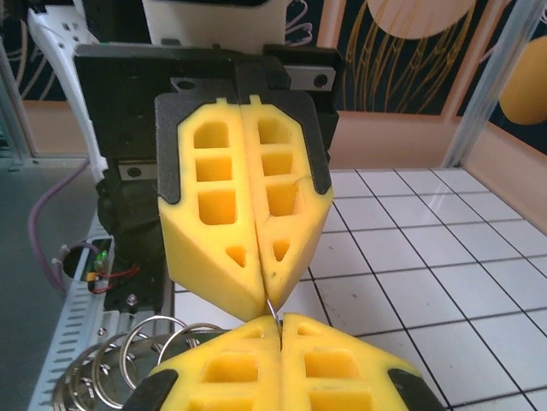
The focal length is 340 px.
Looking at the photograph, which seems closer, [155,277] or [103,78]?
[103,78]

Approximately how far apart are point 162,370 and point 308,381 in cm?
2.8

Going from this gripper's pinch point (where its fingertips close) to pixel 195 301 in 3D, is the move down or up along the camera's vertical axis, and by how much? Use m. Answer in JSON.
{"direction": "down", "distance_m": 0.088}

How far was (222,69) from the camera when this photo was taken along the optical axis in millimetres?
120

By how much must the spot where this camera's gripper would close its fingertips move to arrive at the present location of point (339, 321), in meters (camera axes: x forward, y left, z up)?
(0.355, -0.086, -0.115)

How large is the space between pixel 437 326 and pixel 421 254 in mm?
144

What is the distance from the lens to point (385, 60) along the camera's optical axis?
0.721 meters

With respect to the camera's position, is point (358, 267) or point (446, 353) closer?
point (446, 353)

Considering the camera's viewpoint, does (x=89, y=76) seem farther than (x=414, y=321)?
No

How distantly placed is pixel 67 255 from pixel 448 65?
840mm

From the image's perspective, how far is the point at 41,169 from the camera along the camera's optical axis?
0.647 m

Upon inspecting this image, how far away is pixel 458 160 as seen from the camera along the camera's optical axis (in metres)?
0.899

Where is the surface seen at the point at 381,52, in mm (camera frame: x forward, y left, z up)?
(709, -229, 330)

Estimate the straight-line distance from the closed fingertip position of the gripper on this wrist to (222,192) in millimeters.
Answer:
43

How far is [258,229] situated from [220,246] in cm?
1.2

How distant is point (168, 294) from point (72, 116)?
44.7cm

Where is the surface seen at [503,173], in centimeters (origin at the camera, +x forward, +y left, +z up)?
(78.5, -54.2, 8.4)

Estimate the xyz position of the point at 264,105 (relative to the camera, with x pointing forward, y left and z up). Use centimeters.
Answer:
(11.2, 0.3, 3.4)

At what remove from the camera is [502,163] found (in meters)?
0.787

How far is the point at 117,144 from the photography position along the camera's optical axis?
0.432 feet

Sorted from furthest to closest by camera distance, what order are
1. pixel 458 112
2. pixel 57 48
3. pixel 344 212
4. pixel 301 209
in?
pixel 458 112
pixel 344 212
pixel 57 48
pixel 301 209

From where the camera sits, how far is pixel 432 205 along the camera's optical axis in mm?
701

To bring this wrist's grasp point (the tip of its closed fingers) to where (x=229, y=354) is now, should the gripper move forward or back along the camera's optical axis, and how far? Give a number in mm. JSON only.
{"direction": "back", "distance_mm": 23}

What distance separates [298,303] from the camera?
464 mm

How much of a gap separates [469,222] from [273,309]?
0.694 m

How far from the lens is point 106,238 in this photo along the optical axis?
0.522 m

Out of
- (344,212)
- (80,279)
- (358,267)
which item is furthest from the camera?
(344,212)
